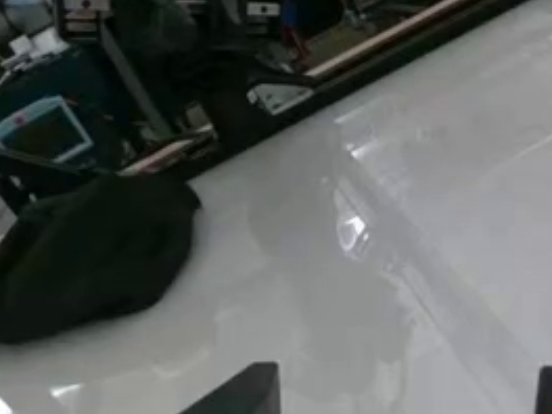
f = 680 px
Question: Need depth of the surface at <182, 134> from the camera. Answer in a sentence.
Answer: The camera's distance to the surface at <182, 134> comes out to 79.2cm.

Question: Need depth of the surface at <262, 170> from the camera. Answer in a sentence.
Answer: The camera's distance to the surface at <262, 170> comes out to 64.5cm.

Question: Need depth of the surface at <488, 47> from the camera. Answer in a sentence.
Answer: The camera's distance to the surface at <488, 47> comes out to 65.2cm.

Question: Need depth of the surface at <346, 337> from the camera. Answer in a sentence.
Answer: The camera's distance to the surface at <346, 337> comes out to 35.3cm.

